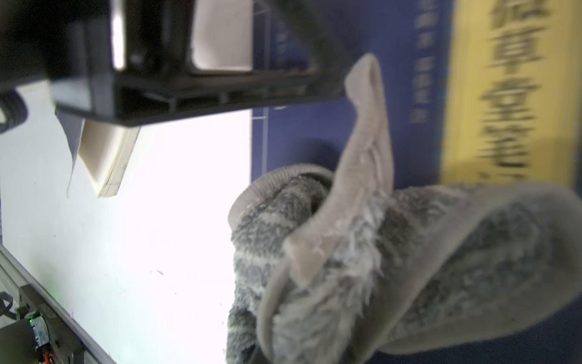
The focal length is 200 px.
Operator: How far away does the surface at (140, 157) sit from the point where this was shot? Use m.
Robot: 0.164 m.
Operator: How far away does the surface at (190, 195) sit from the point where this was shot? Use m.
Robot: 0.141 m.
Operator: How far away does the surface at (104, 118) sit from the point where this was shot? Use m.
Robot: 0.063 m.
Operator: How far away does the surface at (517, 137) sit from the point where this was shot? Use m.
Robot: 0.068 m.
